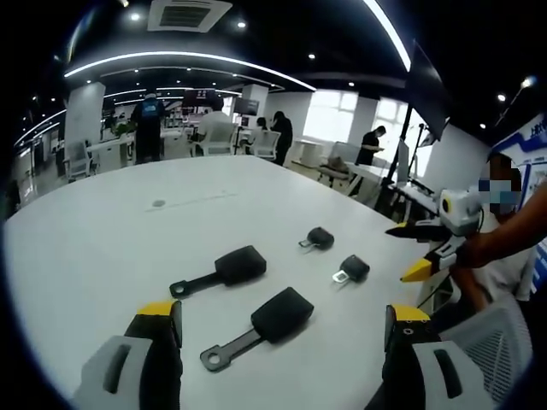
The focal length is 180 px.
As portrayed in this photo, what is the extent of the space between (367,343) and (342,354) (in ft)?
0.155

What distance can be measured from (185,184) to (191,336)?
0.528 meters

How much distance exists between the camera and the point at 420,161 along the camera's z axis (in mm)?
2796

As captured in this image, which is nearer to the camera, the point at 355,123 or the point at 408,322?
the point at 408,322

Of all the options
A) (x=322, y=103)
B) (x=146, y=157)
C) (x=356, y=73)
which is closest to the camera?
(x=146, y=157)

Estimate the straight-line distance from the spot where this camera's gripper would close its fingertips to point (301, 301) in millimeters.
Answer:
118

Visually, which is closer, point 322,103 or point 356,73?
point 356,73

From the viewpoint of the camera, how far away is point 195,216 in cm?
40.1

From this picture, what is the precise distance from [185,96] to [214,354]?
4303 mm

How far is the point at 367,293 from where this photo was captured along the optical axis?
28.6 centimetres

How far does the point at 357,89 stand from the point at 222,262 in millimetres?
5310

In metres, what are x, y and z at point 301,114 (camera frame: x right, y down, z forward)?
(0.625, -3.353, 5.073)

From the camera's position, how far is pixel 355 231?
484 millimetres

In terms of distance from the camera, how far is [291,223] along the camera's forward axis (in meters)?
0.460

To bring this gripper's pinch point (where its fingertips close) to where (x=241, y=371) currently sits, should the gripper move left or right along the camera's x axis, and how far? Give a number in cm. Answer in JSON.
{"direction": "left", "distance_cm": 4.9}

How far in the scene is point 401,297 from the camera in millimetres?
280

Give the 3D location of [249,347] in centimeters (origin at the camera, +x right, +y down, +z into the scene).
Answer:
(-4.0, 15.7, 17.7)

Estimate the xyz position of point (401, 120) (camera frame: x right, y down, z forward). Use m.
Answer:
(2.816, -2.325, 3.093)

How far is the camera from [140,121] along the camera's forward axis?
1631 millimetres

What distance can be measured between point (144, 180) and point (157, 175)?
0.241ft

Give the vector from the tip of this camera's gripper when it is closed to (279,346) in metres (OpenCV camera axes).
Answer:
(-0.006, 0.102, 0.070)

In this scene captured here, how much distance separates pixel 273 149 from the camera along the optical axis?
10.074 ft

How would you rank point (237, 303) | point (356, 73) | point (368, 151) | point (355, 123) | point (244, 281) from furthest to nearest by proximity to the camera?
1. point (355, 123)
2. point (356, 73)
3. point (368, 151)
4. point (244, 281)
5. point (237, 303)

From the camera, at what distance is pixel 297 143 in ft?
13.131

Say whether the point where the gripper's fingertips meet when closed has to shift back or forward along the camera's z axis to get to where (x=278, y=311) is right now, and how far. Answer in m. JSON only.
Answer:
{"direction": "forward", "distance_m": 0.088}

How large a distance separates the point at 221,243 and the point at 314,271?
188 millimetres

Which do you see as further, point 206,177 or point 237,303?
point 206,177
